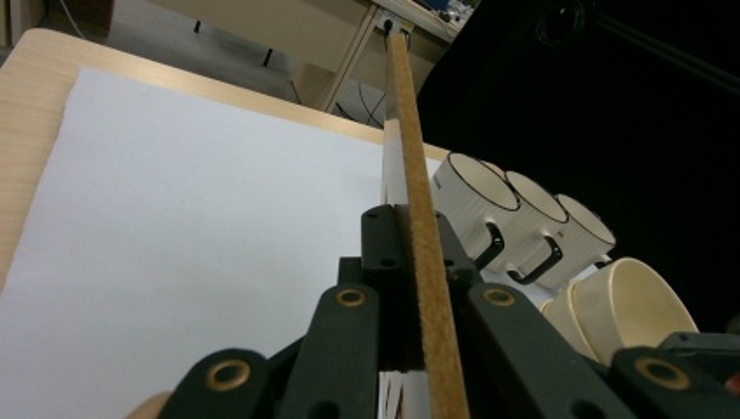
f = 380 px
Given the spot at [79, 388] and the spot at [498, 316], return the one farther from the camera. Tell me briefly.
My answer is the spot at [79, 388].

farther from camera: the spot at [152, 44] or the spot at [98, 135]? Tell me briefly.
The spot at [152, 44] is the more distant one.

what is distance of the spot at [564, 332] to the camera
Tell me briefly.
The depth is 27.3 cm.

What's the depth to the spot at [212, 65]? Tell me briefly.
Estimated at 199.2 cm.

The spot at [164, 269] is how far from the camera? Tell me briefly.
The spot at [164, 269] sits about 24.7 cm away.

